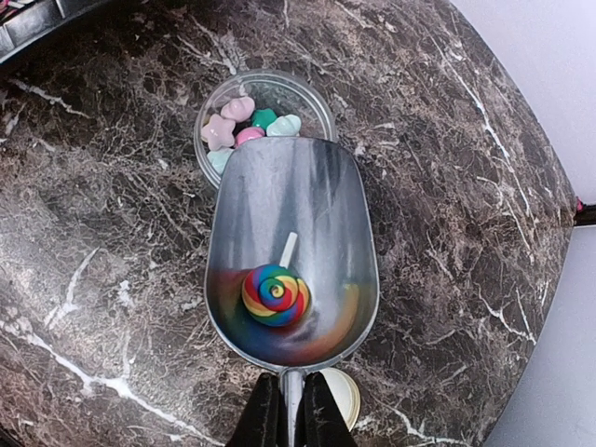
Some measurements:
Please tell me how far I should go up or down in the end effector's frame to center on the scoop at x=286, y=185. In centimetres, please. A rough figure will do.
You'd move 5cm up.
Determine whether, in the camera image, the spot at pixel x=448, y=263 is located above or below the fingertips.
In the camera image, the spot at pixel x=448, y=263 is above the fingertips.
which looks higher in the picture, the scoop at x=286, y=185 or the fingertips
The scoop at x=286, y=185 is higher in the picture.
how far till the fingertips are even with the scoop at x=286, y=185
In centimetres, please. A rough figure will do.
The scoop at x=286, y=185: 6cm.
